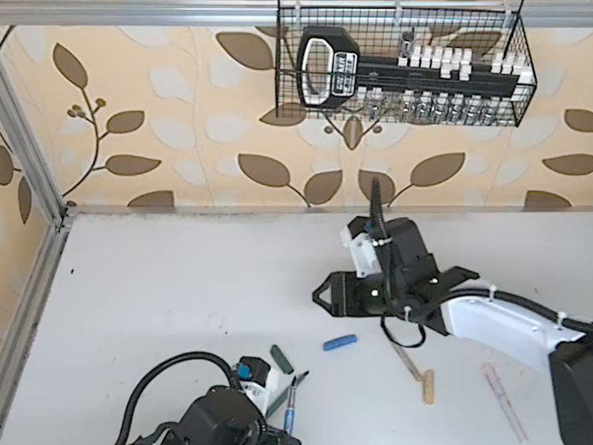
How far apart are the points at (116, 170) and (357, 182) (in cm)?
46.8
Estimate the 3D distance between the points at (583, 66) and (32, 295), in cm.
104.4
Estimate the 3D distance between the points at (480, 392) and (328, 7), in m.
0.628
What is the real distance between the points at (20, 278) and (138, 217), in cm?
24.7
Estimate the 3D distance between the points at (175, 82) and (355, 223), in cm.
40.5
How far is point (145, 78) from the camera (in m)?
1.042
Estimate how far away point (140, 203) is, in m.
1.258
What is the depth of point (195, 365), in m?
0.737
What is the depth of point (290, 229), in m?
1.216
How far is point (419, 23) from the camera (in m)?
0.925
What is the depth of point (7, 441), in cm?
94.8
